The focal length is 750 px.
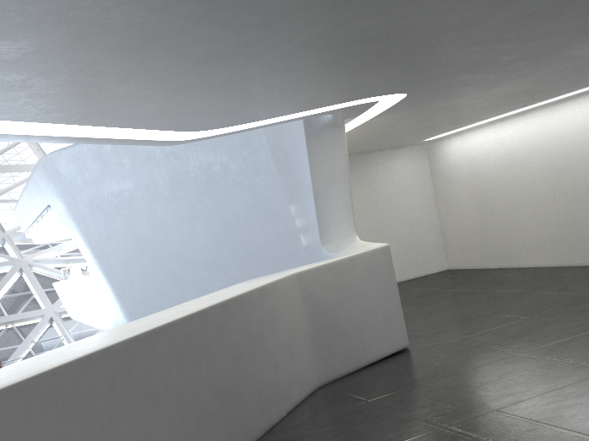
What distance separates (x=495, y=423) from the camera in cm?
745

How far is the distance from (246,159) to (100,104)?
33.6ft

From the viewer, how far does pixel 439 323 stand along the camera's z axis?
45.0ft

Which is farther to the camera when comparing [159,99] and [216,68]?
[159,99]

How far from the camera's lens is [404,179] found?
72.2 ft

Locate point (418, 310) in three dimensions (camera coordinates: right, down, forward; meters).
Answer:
(2.62, 1.90, 15.67)

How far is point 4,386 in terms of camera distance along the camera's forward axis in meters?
5.26

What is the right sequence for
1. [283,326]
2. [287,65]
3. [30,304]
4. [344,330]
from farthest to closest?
[30,304] > [344,330] > [283,326] > [287,65]

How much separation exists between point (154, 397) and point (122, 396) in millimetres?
491

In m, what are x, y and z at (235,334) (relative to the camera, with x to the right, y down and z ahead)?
(-0.68, 1.31, 8.55)

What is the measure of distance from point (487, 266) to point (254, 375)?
13226 millimetres

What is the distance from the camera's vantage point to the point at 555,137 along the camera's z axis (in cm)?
1746

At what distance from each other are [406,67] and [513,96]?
6.20 metres

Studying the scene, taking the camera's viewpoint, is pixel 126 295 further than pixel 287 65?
Yes

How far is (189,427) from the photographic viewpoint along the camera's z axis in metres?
7.31

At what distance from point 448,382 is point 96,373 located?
4.89 meters

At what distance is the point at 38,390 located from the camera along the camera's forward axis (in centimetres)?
553

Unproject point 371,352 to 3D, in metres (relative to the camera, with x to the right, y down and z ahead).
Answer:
(1.18, 2.03, 11.39)

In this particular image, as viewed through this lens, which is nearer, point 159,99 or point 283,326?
point 159,99

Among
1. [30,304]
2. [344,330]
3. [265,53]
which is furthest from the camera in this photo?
[30,304]

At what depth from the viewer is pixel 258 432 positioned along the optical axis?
28.3ft

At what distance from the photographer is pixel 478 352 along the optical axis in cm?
1077

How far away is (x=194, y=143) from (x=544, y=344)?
10.3 m
